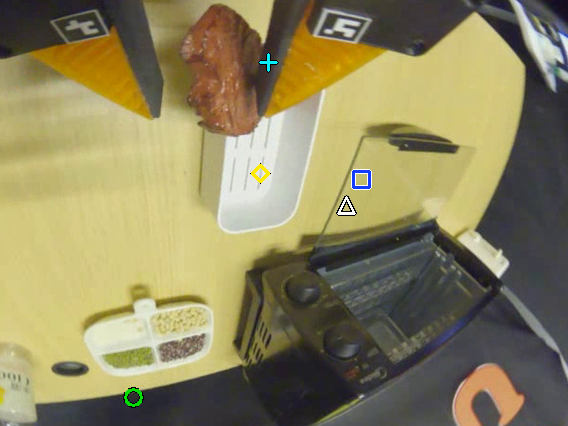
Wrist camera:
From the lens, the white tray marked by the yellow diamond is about 0.258 m away.
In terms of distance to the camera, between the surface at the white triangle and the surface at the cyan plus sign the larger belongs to the surface at the white triangle.
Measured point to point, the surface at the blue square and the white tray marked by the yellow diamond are 0.145 m apart.
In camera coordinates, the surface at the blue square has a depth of 0.350 m.
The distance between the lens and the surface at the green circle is 0.454 m.
